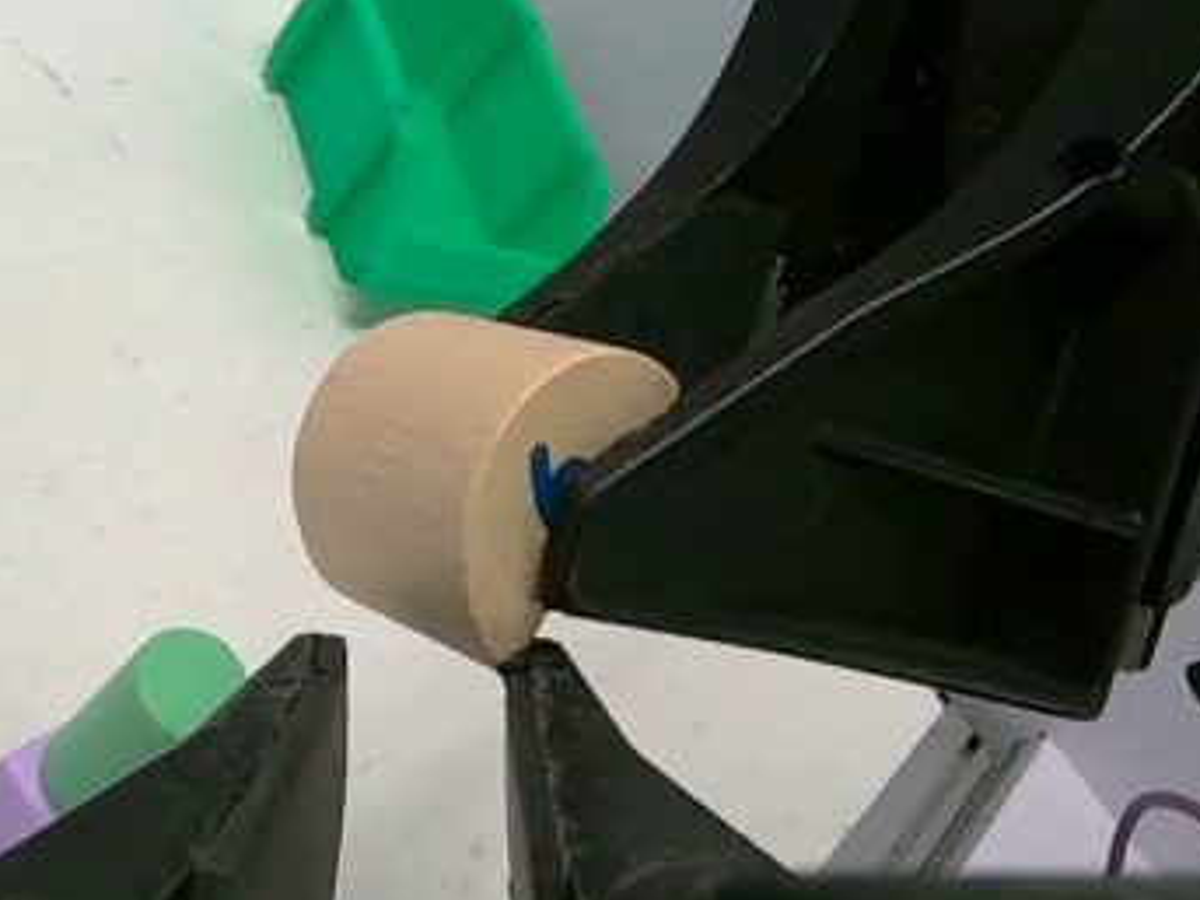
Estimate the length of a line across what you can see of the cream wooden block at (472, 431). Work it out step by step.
True span ≈ 3.3 cm
Edge pixels: (368, 608), (532, 330)
Span in pixels = √((532 - 368)² + (608 - 330)²) = 323 px
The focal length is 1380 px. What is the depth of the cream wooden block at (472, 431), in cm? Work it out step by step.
Distance from the camera = focal length · true span / span in pixels = 1380 · 3.3 / 323 = 14.1 cm
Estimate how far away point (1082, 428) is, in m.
0.17
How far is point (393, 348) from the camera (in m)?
0.15
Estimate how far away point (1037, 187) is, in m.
0.15
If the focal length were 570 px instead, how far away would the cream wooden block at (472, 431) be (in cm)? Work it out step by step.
Distance from the camera = focal length · true span / span in pixels = 570 · 3.3 / 323 = 5.8 cm
